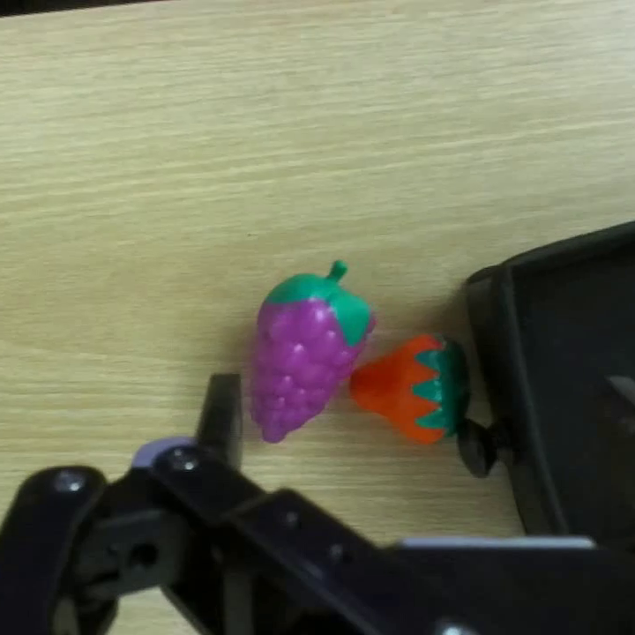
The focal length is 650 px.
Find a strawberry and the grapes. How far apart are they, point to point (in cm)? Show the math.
Strawberry: pixel (405, 392), depth ~ 25.7 cm
Grapes: pixel (301, 363), depth ~ 24.3 cm
Gap in the image plane ~ 4.3 cm
Depth gap = 25.7 - 24.3 = 1.4 cm
Total distance = sqrt(gap in the image plane**2 + depth gap**2) = sqrt(4.3**2 + 1.4**2) = 4.5 cm
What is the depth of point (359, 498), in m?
0.296
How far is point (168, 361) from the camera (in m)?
0.303
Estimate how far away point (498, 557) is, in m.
0.094
